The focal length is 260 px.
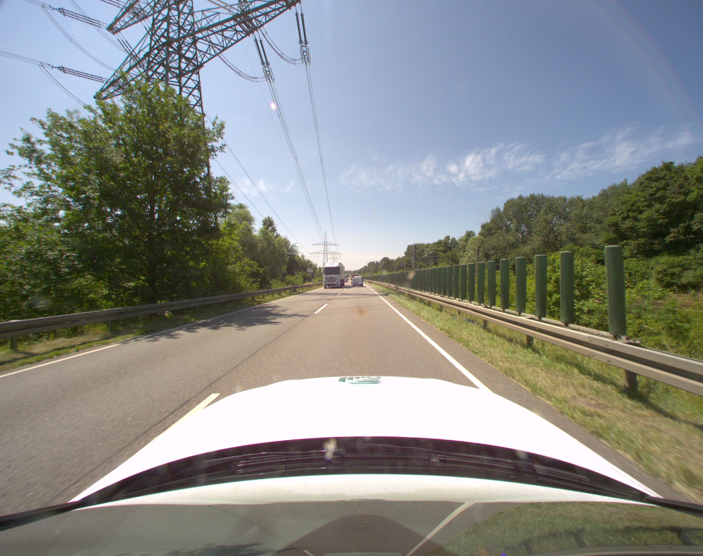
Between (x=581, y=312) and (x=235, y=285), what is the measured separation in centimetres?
2068

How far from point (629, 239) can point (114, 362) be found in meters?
49.0

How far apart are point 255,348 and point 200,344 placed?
5.23 feet

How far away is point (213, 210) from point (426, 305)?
38.9 feet

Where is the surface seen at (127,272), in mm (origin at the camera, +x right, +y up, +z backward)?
(-9636, 183, -11073)

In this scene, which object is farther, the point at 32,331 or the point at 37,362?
the point at 32,331

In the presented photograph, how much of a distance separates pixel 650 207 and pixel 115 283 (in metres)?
50.3

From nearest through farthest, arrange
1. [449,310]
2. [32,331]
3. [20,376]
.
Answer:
1. [20,376]
2. [32,331]
3. [449,310]

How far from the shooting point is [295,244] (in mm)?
75650

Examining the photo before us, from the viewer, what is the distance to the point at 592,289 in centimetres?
805

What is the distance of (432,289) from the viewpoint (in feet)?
41.2

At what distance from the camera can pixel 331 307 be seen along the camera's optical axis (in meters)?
13.5

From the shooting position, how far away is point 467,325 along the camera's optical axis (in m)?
7.55

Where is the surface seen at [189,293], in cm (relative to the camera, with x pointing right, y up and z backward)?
(-833, -82, -1315)

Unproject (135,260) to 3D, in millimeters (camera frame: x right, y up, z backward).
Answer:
(-8237, 581, -9809)

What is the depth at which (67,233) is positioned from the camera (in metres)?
9.56

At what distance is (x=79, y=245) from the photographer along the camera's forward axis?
1030 cm

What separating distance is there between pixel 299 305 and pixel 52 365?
10.9 metres

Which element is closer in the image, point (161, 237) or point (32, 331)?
point (32, 331)

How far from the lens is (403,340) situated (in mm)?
6377

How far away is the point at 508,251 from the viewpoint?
63159 millimetres

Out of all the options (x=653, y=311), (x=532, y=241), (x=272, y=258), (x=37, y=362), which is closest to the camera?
(x=37, y=362)

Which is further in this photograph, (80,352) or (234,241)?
(234,241)
